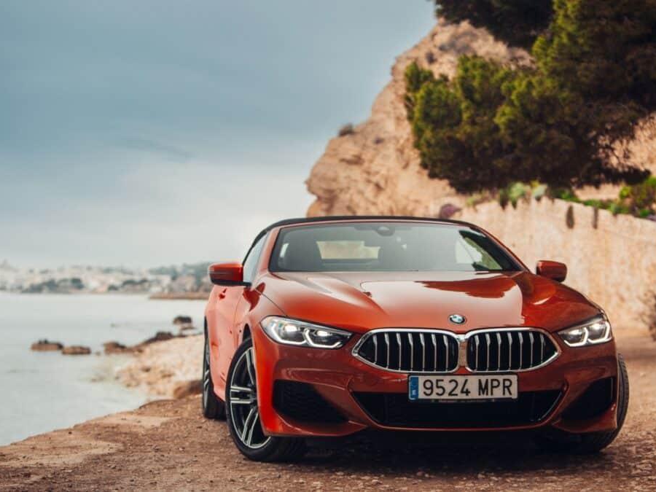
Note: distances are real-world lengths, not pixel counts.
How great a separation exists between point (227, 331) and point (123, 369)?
32.3m

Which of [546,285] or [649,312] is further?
[649,312]

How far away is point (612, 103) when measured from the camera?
633 inches

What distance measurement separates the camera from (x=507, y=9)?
19.0m

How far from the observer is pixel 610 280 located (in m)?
26.2

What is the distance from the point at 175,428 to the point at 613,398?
4.23 m

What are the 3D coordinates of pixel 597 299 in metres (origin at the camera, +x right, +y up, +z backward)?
(7.27, -1.46, -27.03)

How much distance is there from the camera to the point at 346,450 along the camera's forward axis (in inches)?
261

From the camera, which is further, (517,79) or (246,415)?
(517,79)

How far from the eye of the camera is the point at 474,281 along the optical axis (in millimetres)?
6188

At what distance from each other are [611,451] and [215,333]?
3.09 m

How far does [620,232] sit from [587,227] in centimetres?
173

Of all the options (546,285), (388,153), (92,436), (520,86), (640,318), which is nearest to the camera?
(546,285)

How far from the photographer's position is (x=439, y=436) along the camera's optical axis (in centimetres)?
547

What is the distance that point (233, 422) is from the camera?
6.12m

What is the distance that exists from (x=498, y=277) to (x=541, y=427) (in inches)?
47.3

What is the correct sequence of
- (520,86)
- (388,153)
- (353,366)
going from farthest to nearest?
(388,153)
(520,86)
(353,366)

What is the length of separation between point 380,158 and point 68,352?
2376cm

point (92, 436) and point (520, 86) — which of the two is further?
point (520, 86)

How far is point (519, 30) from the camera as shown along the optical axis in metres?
19.8

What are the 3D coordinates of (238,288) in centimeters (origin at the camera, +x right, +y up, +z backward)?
(-64, -30, -718)

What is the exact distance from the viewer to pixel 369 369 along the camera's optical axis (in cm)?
527

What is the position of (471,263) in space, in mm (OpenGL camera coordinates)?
(997, -122, -6966)
